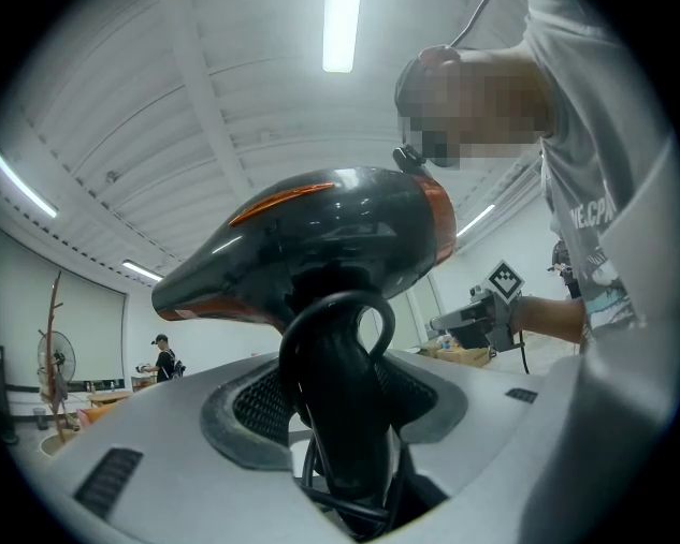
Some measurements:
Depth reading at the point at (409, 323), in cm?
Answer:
Approximately 381 cm.
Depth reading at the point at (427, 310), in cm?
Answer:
Approximately 398 cm.
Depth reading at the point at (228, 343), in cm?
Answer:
Approximately 300 cm.
